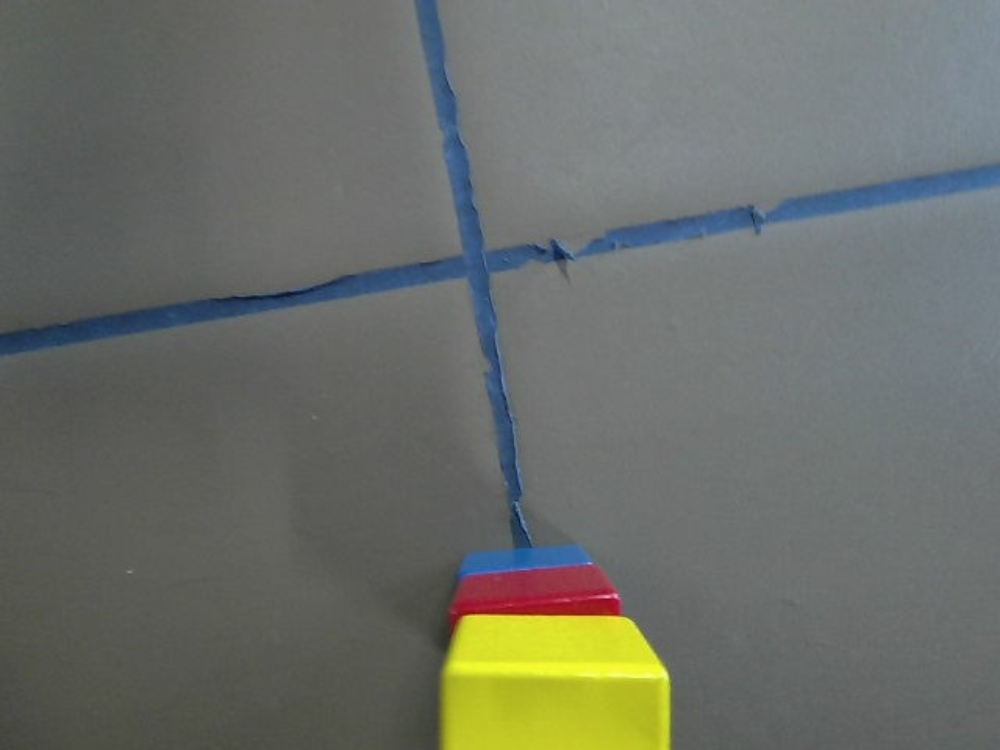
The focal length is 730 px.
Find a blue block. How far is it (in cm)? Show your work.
Location: (494, 561)
Edges: (462, 566), (584, 552)
Size in the image = sqrt((584 - 462)**2 + (566 - 552)**2) = 123 px
Real size ~ 4.8 cm
Distance = focal length * real size / size in the image = 730 * 4.8 / 123 = 28.5 cm
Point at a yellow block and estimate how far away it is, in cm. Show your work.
Location: (528, 680)
Edges: (442, 682), (667, 682)
Size in the image = 667 - 442 = 225 px
Real size ~ 5.1 cm
Distance = focal length * real size / size in the image = 730 * 5.1 / 225 = 16.5 cm
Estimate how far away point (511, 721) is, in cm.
16.5
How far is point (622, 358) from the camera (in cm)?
31.6
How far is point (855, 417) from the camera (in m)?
0.315
